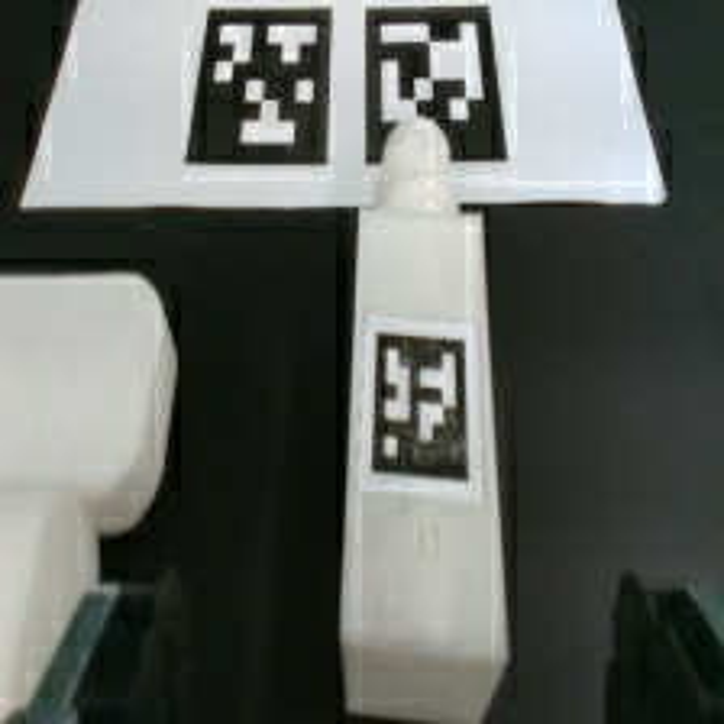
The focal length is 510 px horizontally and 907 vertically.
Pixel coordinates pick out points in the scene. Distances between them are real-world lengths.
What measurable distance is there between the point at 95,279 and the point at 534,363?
119 mm

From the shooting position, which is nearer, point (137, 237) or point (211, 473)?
point (211, 473)

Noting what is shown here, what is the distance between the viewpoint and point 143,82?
187 millimetres

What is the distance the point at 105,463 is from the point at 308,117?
9.7 centimetres

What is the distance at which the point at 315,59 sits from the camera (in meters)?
0.190

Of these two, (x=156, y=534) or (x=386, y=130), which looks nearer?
(x=156, y=534)

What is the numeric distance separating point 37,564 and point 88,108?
114 millimetres

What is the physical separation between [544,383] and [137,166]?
0.137 m

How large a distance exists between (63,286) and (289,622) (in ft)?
0.247

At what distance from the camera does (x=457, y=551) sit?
3.87 inches

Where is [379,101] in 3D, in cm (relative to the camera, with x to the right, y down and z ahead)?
(0.4, -5.1, 18.3)

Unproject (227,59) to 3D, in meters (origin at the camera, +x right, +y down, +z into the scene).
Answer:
(-0.052, -0.062, 0.191)

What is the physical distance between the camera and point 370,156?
17.4 cm

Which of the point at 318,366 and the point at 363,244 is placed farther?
the point at 318,366

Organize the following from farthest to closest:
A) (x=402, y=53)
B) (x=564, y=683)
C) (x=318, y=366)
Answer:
(x=402, y=53) > (x=318, y=366) > (x=564, y=683)

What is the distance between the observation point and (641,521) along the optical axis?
131 mm

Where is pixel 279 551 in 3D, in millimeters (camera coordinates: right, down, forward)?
(-22, 28, 129)

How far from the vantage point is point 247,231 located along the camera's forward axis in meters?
0.163

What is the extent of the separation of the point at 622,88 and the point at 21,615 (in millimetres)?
198

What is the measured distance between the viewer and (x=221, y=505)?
133mm

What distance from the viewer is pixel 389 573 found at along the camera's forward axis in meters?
0.097

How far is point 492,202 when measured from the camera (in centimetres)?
16.7

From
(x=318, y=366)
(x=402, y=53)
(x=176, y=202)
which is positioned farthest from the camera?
(x=402, y=53)
